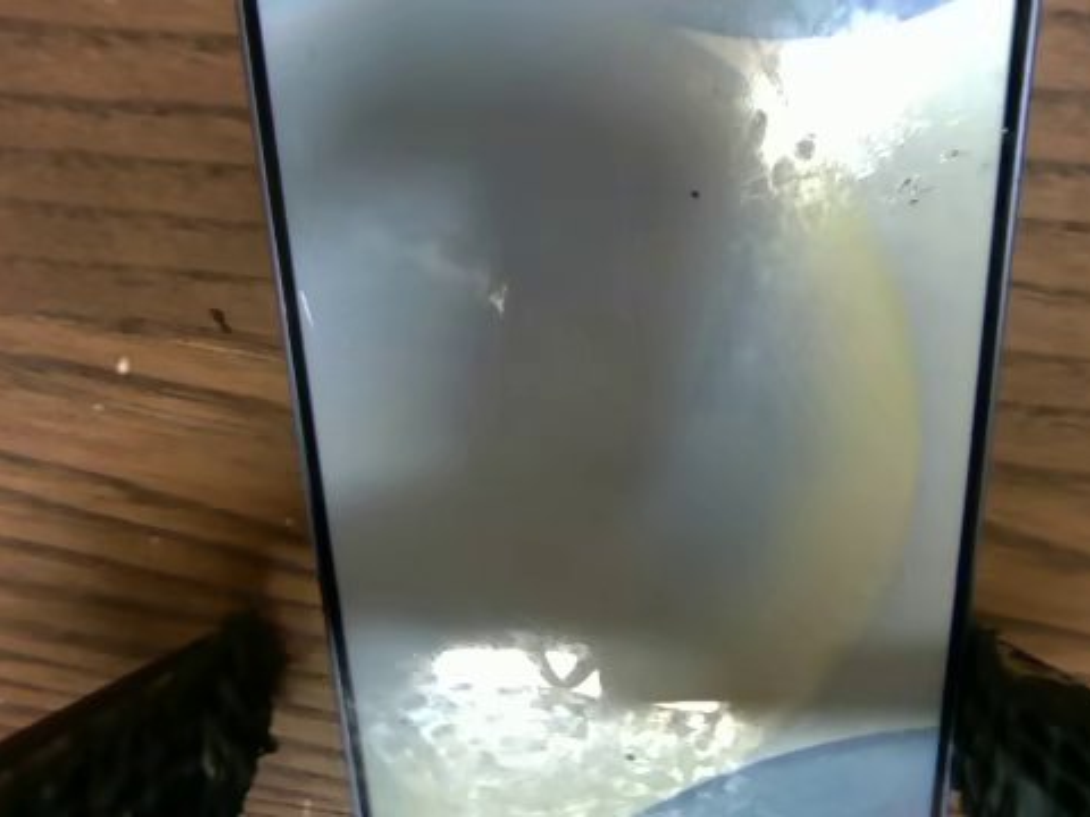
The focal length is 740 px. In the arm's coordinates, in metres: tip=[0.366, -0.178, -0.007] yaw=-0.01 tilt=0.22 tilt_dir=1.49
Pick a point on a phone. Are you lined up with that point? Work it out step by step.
Phone: at (636, 341)
Where the gripper would land: (607, 670)
Offset right in the image: about 0.004 m
Offset up in the image: about 0.043 m
Image right, in the arm's axes = (cos(yaw), sin(yaw)) = (cos(-0.01), sin(-0.01)) = (1.000, -0.010)
Image up, in the arm's axes = (-sin(yaw), cos(yaw)) = (0.010, 1.000)
Move = offset right * image right + offset up * image up = 0.004 * (1.000, -0.010) + 0.043 * (0.010, 1.000) = (0.004, 0.043) m
New position = tip + move = (0.366, -0.178) + (0.004, 0.043) = (0.370, -0.135) m
Length of the move = sqrt(0.004^2 + 0.043^2) = 0.043 m
Lined up (within 0.02 m)? 0.043 >= 0.02, so no
